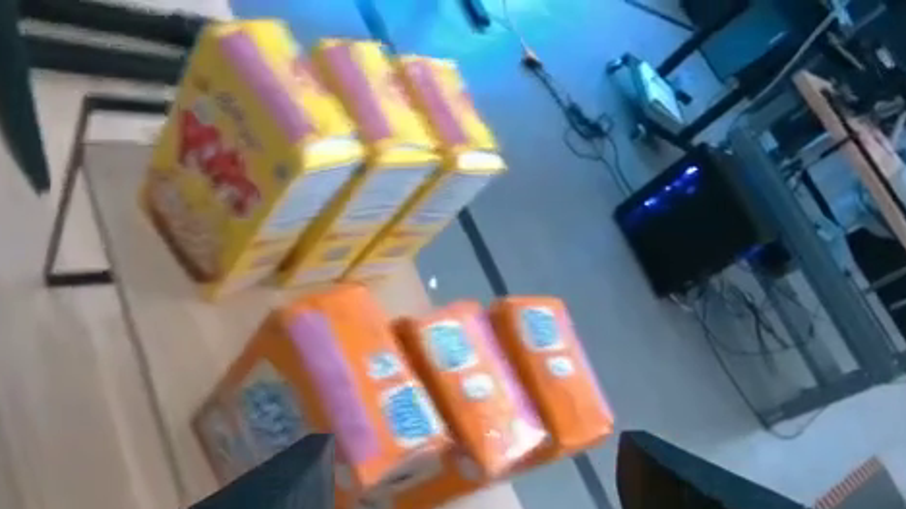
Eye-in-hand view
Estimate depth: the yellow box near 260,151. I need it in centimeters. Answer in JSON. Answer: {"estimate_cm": 26.8}
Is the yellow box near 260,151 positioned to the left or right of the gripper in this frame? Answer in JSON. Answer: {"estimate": "left"}
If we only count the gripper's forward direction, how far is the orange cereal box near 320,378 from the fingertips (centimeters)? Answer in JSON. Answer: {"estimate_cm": 10.1}
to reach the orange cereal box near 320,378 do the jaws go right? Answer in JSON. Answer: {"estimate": false}
